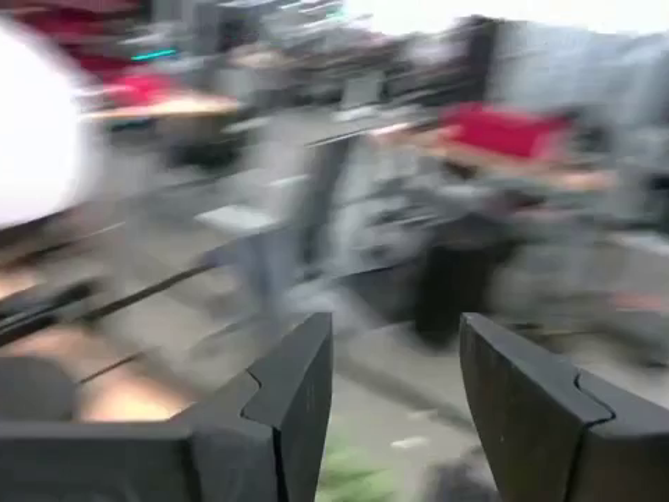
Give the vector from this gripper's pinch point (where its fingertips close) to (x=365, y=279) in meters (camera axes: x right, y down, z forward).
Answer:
(0.173, 0.150, 2.537)

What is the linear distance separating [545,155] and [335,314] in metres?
1.34

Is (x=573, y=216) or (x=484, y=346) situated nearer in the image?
(x=484, y=346)

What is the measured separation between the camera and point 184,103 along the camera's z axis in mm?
2678

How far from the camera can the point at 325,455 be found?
333mm

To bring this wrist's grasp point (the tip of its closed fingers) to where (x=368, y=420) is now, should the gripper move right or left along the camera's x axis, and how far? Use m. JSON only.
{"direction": "right", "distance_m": 0.117}

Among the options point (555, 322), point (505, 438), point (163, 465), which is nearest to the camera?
point (163, 465)

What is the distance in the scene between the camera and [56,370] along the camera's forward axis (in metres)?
0.53

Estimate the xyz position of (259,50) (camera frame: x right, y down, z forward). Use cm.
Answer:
(-68.4, -184.6, 416.3)

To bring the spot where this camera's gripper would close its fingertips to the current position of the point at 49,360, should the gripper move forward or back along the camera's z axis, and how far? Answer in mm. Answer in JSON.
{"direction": "forward", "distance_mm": 436}

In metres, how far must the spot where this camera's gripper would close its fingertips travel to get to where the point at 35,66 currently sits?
0.41

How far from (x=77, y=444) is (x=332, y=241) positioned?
175.6cm

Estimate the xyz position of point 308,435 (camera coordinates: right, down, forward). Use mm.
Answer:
(-4, 31, 75)

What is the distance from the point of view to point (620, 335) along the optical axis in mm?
2475

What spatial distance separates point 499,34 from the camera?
11.669 feet

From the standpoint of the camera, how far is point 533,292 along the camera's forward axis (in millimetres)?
2749

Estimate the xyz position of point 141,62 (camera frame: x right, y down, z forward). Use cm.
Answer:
(-175.9, -172.4, 414.2)

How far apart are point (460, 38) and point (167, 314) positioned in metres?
3.21

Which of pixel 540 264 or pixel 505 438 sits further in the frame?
pixel 540 264

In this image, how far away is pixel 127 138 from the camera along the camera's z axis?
4469 millimetres

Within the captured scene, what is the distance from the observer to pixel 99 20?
419.9 cm

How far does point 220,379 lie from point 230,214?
0.63 metres

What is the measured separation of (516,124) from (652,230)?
1.03 metres

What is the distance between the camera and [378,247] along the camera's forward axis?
3058 mm

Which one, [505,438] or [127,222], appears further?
[127,222]

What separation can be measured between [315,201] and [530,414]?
1.55 meters

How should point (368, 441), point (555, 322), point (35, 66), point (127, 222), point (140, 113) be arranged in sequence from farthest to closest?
point (127, 222) → point (555, 322) → point (140, 113) → point (368, 441) → point (35, 66)
